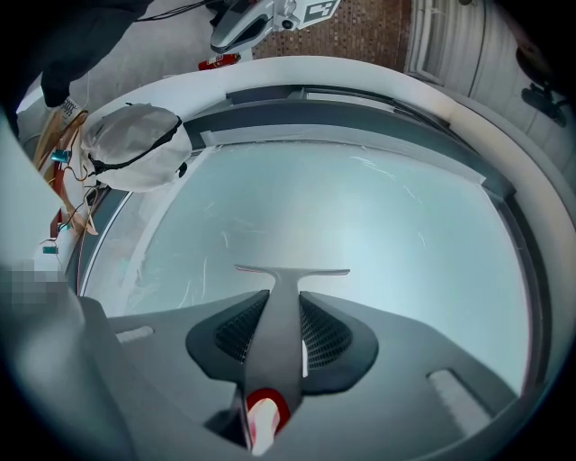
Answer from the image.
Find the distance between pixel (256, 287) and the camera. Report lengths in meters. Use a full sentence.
The distance between the lens and pixel (256, 287) is 0.173 m.

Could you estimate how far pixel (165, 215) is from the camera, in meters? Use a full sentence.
From where the picture was taken, pixel (165, 215) is about 0.255 m away.

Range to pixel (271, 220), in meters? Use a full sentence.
Seen from the camera, pixel (271, 220) lies at a depth of 0.233 m.

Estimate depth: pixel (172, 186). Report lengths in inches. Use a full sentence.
The range from the camera to pixel (172, 186) is 12.2 in.

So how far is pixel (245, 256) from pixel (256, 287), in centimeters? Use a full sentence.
In the real scene, pixel (245, 256) and pixel (256, 287) are separated by 5.1 cm, point to point.

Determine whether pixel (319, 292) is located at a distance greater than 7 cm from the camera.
Yes.

